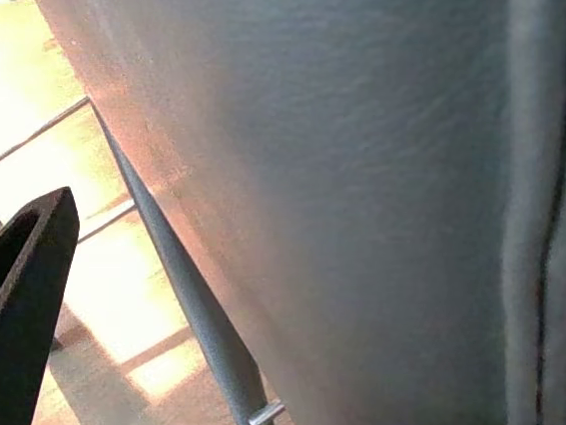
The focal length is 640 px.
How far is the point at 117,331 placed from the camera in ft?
2.921

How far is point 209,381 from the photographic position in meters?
0.803

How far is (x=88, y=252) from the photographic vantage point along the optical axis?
1011mm

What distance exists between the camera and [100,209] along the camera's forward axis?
41.83 inches

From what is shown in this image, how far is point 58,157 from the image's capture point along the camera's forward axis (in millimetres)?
1191

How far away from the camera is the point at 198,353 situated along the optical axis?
0.834 m

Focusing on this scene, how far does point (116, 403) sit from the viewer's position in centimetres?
81.5

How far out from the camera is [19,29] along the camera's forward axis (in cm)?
157.7
